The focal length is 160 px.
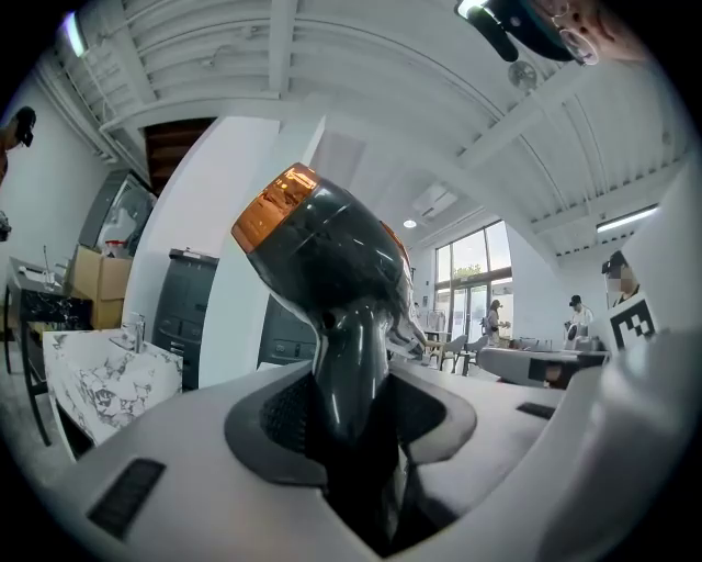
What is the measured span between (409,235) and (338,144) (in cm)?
500.2

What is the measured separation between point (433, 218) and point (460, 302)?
355.0cm

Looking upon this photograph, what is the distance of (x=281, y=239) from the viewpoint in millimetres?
72

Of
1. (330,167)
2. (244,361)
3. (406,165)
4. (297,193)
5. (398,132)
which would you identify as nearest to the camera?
(297,193)

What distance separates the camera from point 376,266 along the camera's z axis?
0.087 m

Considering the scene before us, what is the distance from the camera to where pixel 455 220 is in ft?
17.963

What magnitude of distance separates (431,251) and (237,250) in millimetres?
7873

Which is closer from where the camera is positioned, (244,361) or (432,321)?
(244,361)

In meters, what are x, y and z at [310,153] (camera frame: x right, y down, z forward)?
(-0.284, -0.906, 0.991)

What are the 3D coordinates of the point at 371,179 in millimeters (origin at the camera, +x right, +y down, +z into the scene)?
(746, -3721, 5523)

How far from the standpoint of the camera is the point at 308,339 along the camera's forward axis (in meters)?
1.093

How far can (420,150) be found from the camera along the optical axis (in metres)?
1.266

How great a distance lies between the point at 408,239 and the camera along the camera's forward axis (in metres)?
7.701

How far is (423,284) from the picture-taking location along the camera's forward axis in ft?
23.311

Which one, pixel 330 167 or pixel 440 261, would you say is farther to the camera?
pixel 440 261

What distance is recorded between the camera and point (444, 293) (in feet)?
20.501

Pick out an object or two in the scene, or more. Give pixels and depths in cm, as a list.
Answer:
- hair dryer (329,273): 8.1 cm

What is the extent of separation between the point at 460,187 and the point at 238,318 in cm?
227.0
